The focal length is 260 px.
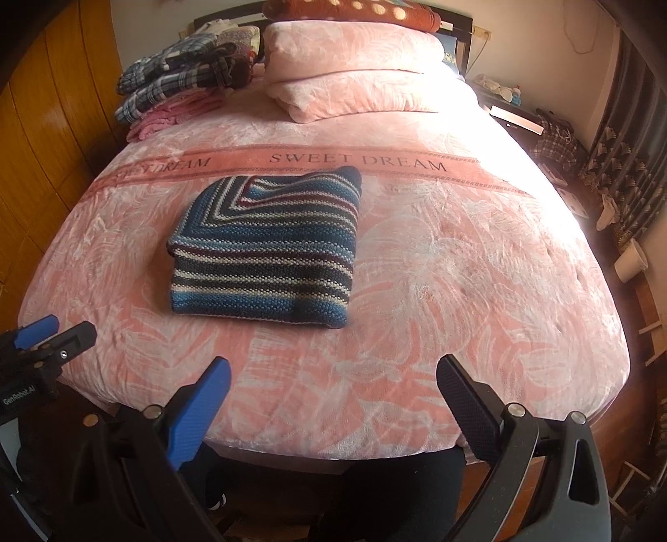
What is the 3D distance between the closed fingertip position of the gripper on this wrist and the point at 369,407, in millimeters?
209

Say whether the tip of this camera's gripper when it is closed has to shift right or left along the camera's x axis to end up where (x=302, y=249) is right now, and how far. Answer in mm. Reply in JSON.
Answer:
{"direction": "left", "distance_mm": 43}

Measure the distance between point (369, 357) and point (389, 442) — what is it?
0.120m

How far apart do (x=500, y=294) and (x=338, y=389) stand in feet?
1.037

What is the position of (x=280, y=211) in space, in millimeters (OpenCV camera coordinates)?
(-79, -108, 363)

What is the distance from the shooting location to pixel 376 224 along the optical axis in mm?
448

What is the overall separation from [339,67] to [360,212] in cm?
51.3

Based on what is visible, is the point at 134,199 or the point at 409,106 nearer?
the point at 134,199

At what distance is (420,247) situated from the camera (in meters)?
0.427

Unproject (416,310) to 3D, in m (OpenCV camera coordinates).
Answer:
(0.123, 0.040, 0.367)

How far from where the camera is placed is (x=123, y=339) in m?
0.324

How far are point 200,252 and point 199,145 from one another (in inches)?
20.82

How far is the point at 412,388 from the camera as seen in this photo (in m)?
0.308

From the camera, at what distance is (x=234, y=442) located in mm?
274

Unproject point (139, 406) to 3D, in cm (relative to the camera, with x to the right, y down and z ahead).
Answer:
(-29.7, 18.7, 27.4)

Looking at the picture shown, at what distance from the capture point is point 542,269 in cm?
41.2

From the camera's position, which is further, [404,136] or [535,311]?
[404,136]

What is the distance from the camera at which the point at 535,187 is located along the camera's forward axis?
1.904ft

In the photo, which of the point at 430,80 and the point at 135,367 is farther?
the point at 430,80

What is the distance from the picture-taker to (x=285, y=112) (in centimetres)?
72.0

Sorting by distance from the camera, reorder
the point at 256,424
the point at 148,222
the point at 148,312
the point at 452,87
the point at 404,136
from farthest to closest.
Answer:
1. the point at 452,87
2. the point at 404,136
3. the point at 148,222
4. the point at 148,312
5. the point at 256,424

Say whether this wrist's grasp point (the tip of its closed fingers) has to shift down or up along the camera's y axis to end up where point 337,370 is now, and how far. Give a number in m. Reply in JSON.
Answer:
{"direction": "down", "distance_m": 0.076}

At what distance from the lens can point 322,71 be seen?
0.561m

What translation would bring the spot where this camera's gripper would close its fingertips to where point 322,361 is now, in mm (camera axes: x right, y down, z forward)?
(-16, 65, 196)

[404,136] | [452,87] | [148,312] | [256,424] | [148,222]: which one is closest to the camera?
[256,424]

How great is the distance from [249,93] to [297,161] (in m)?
0.703

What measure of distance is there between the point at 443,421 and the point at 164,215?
0.652 meters
